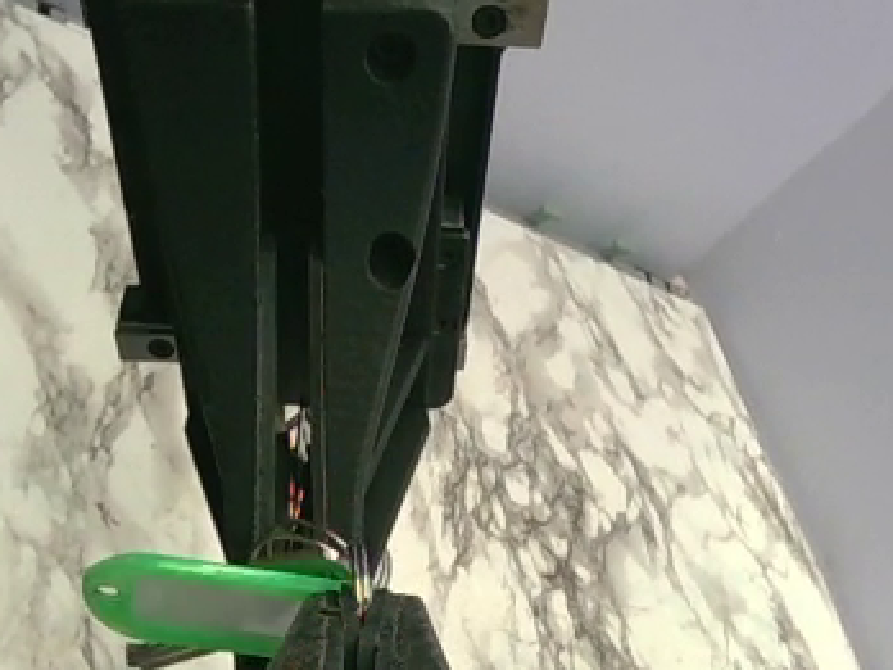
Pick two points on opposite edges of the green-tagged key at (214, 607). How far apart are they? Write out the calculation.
Real span: about 1.3 cm
Edge pixels: (213, 649), (216, 562)
Apparent span = sqrt((216 - 213)^2 + (649 - 562)^2) = 87 px
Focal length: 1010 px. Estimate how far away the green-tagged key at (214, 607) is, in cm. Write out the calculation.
Distance = focal length * real span / apparent span = 1010 * 1.3 / 87 = 15.1 cm
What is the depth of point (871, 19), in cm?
83.2
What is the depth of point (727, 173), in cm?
95.0
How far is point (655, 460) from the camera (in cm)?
79.9
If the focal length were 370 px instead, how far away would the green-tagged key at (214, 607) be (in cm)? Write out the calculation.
Distance = focal length * real span / apparent span = 370 * 1.3 / 87 = 5.5 cm
